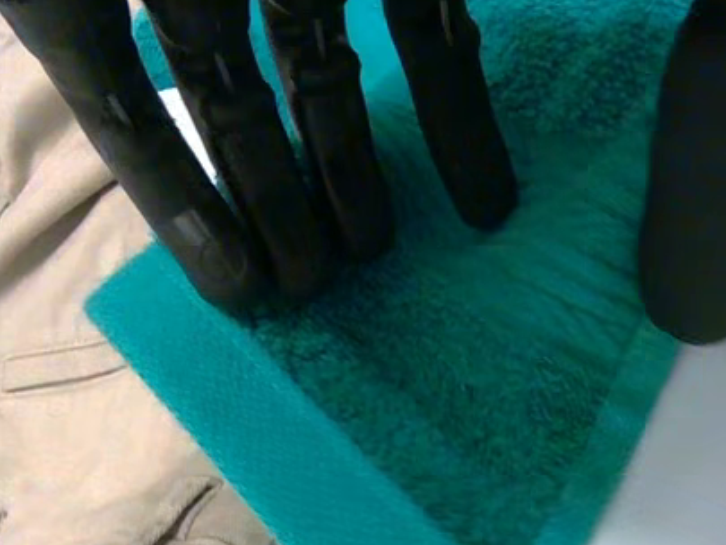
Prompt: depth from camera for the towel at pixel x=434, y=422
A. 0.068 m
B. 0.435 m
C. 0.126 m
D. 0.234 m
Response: C. 0.126 m

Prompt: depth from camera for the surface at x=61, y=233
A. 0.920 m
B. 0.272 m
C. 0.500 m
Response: B. 0.272 m

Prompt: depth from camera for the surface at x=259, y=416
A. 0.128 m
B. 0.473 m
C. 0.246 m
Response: A. 0.128 m

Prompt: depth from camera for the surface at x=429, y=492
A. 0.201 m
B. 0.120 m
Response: B. 0.120 m

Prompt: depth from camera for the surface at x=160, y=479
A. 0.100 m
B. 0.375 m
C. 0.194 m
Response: C. 0.194 m

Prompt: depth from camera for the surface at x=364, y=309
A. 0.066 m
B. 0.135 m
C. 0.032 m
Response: B. 0.135 m

